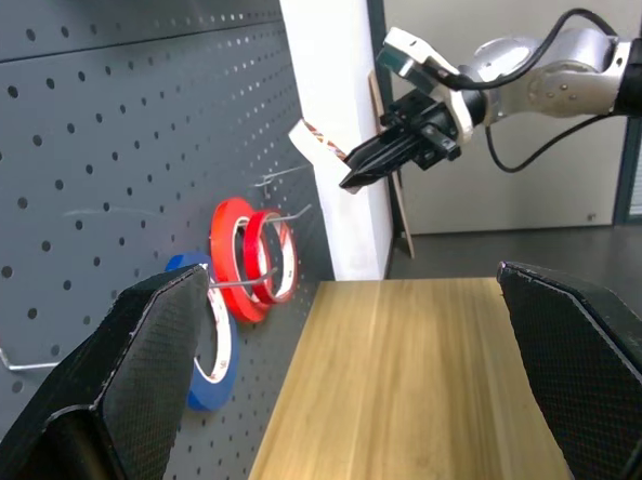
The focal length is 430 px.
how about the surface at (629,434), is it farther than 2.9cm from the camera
Yes
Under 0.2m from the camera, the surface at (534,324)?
Yes
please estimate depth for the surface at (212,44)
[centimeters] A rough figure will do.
39
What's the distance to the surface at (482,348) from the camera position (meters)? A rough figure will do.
0.50
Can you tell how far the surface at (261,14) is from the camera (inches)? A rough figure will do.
20
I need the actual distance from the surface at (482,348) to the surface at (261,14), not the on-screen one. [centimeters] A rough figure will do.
47
